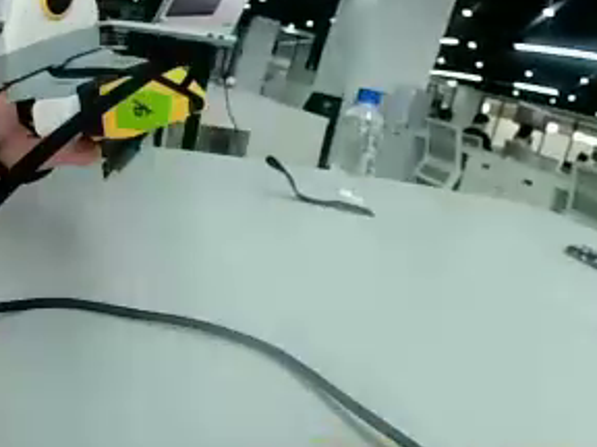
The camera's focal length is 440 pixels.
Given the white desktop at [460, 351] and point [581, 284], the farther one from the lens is point [581, 284].
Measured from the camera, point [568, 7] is 369.2cm away.
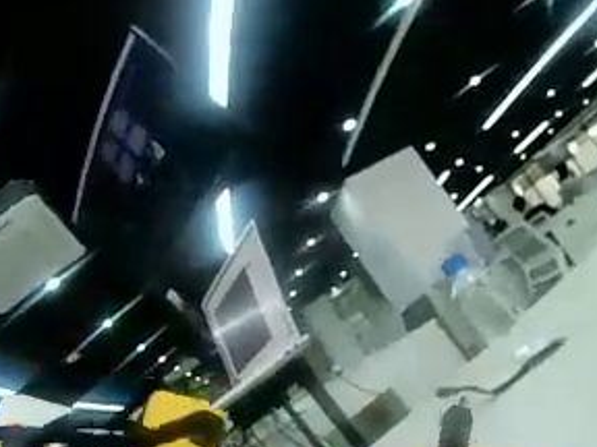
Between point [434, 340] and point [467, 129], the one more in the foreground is point [434, 340].
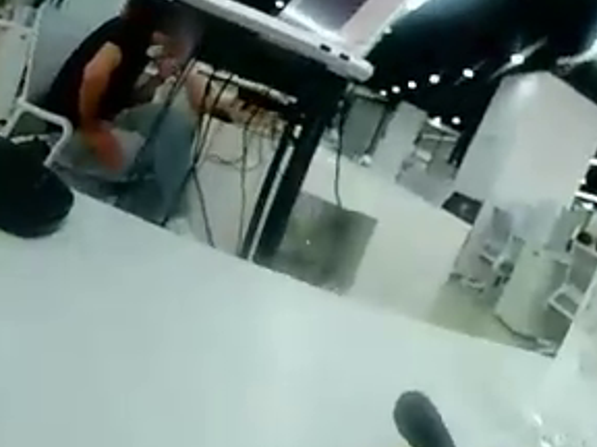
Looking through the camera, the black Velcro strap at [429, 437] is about 10.9cm away.
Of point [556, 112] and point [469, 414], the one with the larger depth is point [556, 112].
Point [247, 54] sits 49.2cm from the camera.
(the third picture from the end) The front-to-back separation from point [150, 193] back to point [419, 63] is 434.1cm.
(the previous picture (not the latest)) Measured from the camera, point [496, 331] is 46.9cm away.
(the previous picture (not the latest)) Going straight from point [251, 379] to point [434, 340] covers 157.4cm.
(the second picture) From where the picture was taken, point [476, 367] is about 54.0cm away.
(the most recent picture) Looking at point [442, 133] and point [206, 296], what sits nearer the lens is point [206, 296].
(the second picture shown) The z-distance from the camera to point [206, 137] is 82.8cm.
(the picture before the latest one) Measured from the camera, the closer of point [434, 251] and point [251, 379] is point [251, 379].
